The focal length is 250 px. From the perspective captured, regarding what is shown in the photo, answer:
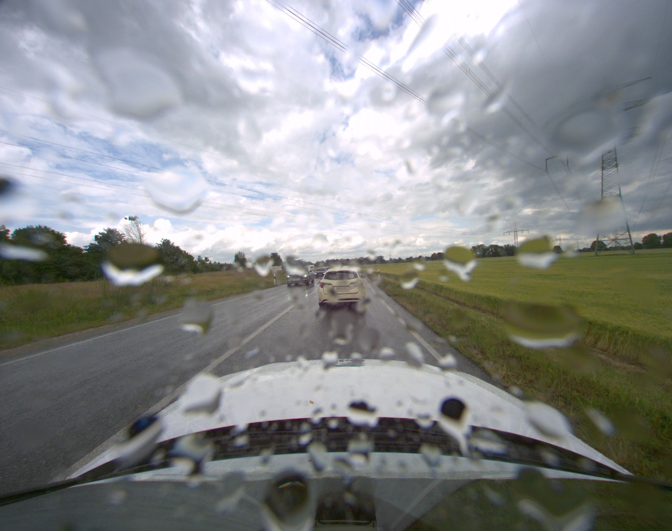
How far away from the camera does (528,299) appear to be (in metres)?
10.1

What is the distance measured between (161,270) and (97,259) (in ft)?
70.1

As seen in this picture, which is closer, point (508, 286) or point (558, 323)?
point (558, 323)

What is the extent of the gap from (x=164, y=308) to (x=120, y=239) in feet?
254

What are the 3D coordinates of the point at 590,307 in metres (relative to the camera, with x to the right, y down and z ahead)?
(8.29, 1.44, 8.34)

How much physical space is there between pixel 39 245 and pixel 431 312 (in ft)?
231

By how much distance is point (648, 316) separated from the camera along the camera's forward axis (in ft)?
22.8

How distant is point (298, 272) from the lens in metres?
21.6

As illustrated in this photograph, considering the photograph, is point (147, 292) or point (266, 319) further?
point (147, 292)

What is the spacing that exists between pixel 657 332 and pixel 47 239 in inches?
3016

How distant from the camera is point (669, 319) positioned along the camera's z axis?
6.62 metres

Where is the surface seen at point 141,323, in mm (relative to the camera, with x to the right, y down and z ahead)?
(-5762, 1705, 7263)

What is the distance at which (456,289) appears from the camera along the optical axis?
14.2 m

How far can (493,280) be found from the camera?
67.9 feet

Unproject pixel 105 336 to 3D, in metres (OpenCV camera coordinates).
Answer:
(-5.59, 1.70, 5.97)

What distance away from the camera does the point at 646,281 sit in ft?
55.2

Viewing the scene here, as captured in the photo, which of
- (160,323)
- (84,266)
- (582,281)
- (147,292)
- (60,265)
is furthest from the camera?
(84,266)

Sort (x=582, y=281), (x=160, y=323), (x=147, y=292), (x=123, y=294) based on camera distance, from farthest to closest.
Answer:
1. (x=582, y=281)
2. (x=147, y=292)
3. (x=123, y=294)
4. (x=160, y=323)

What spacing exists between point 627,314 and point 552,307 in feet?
5.20

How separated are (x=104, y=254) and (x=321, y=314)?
79.9m

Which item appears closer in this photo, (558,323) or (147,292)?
(558,323)

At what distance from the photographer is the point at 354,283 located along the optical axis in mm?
8414

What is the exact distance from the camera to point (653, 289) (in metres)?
12.9
